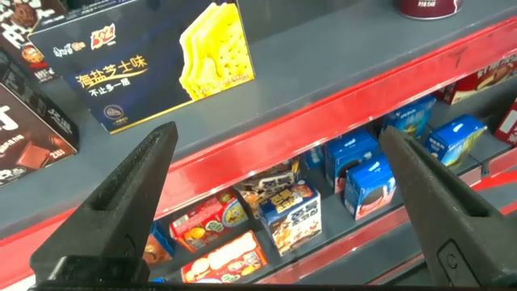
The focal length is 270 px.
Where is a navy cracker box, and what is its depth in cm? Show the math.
Location: (153, 65)
Opposite edges: (67, 82), (239, 15)
Size in the image = √((239 - 67)² + (82 - 15)²) = 185 px
Real size ≈ 15.9 cm
Distance = focal length × real size / size in the image = 270 × 15.9 / 185 = 23.2 cm
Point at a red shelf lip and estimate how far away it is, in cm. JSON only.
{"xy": [324, 121], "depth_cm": 25.9}
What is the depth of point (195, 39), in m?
0.24
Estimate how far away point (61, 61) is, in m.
0.21
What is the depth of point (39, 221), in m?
0.22
